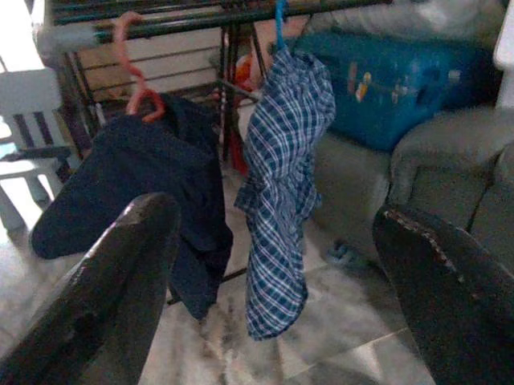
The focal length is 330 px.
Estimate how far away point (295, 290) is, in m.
0.455
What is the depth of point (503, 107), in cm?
71.9
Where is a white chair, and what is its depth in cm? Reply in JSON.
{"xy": [31, 127], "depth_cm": 131.5}
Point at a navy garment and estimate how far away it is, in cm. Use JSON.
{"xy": [152, 176], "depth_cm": 36.6}
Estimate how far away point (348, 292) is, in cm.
93.0
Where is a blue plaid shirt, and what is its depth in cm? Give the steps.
Pixel: (281, 184)
Edges: (257, 340), (301, 52)
Size in pixels = √((301 − 257)² + (340 − 52)²) = 291 px
Real size ≈ 41.9 cm
Distance from the camera = focal length × real size ÷ size in pixels = 330 × 41.9 ÷ 291 = 47.5 cm
